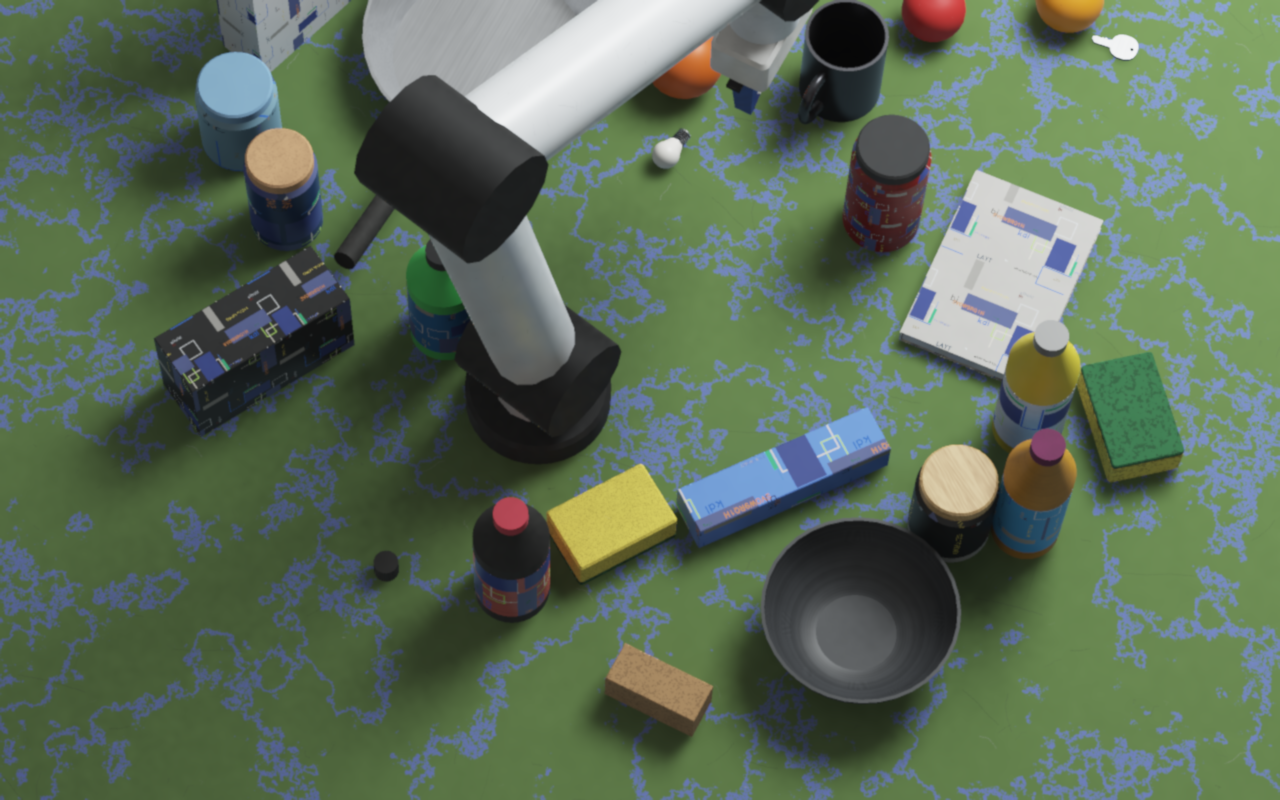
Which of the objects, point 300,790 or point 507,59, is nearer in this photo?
point 300,790

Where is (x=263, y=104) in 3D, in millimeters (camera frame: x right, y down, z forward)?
(-345, -271, 3465)

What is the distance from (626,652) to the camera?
330.8 centimetres

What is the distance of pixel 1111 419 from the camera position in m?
3.419

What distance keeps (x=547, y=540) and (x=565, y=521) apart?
97 millimetres

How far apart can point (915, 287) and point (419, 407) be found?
47.5 centimetres

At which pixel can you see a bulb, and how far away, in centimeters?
(670, 149), 354.2 centimeters

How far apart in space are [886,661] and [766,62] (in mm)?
541

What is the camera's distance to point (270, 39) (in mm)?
3548

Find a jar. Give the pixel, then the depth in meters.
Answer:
[954, 501], 3.306 meters

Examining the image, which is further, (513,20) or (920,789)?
(513,20)

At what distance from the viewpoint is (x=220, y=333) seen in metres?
3.370

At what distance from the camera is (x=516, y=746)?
3.310 metres

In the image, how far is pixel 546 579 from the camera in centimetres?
332.1

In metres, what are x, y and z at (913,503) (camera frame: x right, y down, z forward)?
(0.242, 0.092, 3.349)

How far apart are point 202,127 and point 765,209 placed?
53.0 cm

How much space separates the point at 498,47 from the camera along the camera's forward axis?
360.9 cm

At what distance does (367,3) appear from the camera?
363.2 cm
